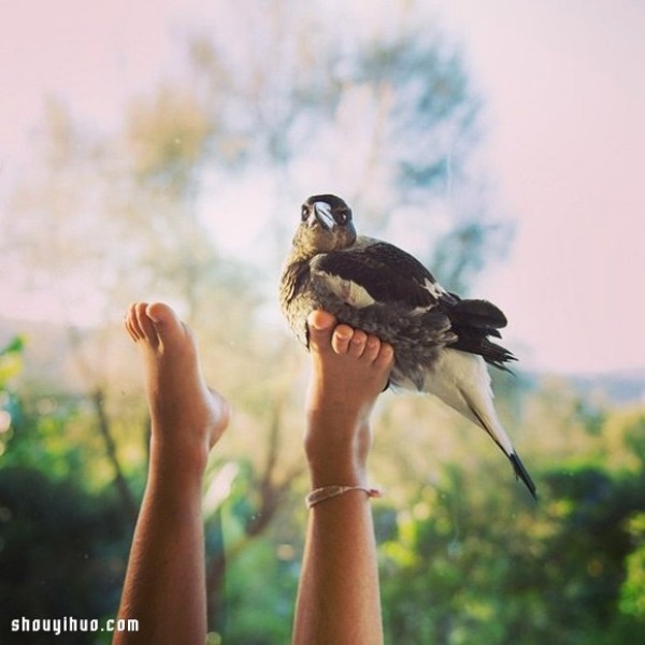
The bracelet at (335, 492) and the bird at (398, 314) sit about one hundred seventy-eight millimetres from each other.
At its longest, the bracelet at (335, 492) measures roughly sixty-eight millimetres.
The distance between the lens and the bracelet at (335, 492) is one thousand one hundred nine millimetres.
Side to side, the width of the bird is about one hundred twenty-nine millimetres.
